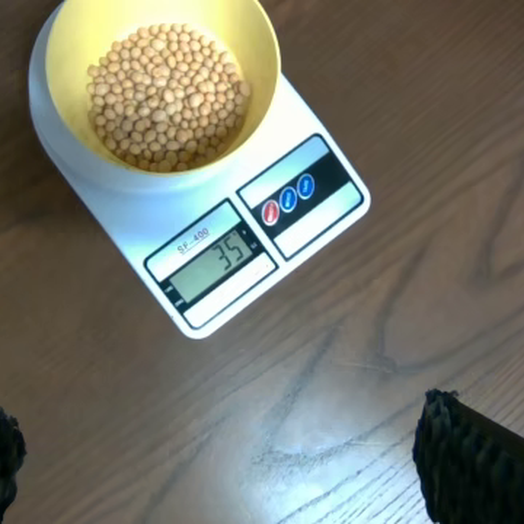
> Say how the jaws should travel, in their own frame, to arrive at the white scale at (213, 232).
It's 0.4 centimetres to the left, 4.1 centimetres down and 20.3 centimetres forward.
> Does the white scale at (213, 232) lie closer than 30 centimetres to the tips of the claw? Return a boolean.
true
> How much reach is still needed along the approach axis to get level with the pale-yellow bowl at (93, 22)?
Around 22.0 centimetres to go.
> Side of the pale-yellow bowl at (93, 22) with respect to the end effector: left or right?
Left, I think.
